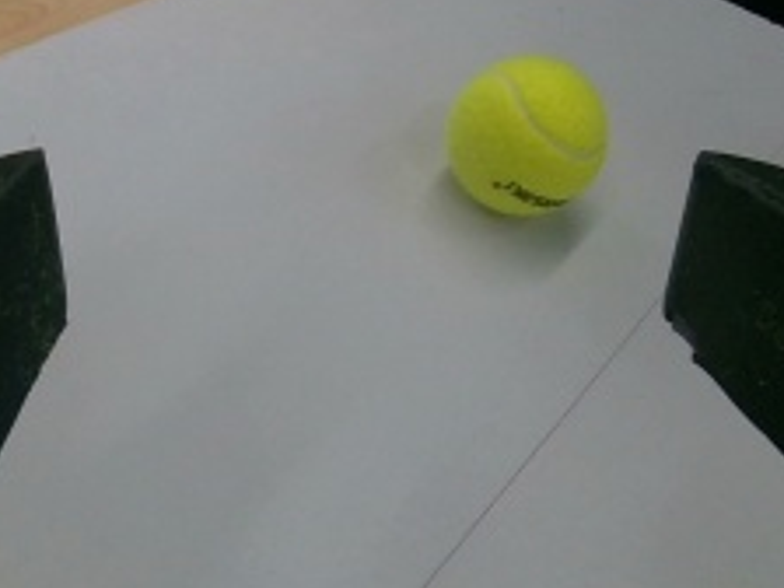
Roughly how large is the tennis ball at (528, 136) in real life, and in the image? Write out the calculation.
Physical size ≈ 6.3 cm
Edge pixels: (446, 136), (607, 136)
Size in the image = 607 - 446 = 161 px
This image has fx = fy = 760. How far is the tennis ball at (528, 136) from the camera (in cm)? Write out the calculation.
Depth = focal length · physical size / size in the image = 760 · 6.3 / 161 = 29.7 cm
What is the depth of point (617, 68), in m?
0.431
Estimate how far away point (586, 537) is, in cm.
23.9
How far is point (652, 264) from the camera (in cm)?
32.8
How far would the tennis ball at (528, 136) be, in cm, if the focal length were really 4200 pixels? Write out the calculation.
Depth = focal length · physical size / size in the image = 4200 · 6.3 / 161 = 164.3 cm
